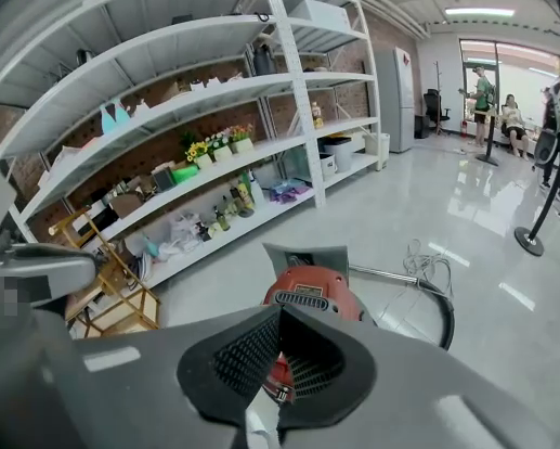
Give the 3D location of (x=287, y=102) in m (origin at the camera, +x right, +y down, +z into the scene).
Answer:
(0.072, -1.252, 1.475)

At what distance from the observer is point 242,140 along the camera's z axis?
1.058m

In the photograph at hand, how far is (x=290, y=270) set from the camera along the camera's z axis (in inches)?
14.60

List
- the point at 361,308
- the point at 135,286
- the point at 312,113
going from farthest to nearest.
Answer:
the point at 312,113 > the point at 135,286 > the point at 361,308

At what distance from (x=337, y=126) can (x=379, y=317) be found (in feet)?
4.252

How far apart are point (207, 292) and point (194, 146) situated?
0.926 metres

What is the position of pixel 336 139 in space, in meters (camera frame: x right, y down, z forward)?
(0.499, -0.767, 1.340)

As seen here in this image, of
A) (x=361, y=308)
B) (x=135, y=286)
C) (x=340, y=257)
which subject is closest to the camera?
(x=361, y=308)

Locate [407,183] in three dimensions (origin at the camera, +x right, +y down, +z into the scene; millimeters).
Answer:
(1214, -402, 1307)

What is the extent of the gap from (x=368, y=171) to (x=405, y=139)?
105.2 cm

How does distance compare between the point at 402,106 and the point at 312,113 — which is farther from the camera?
the point at 402,106

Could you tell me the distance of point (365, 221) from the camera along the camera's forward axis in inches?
41.45

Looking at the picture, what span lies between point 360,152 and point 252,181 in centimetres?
191.2

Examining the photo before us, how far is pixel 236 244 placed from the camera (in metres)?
1.220

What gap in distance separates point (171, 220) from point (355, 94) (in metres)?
2.689

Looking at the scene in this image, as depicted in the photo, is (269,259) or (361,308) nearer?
(361,308)

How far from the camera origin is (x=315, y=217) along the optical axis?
1.244 meters

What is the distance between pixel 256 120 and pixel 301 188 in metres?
0.800

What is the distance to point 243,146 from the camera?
1.077m

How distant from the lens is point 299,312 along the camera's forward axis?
0.092 m

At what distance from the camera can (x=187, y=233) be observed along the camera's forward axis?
3.665ft

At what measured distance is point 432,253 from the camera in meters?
0.694

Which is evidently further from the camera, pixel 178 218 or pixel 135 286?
pixel 178 218
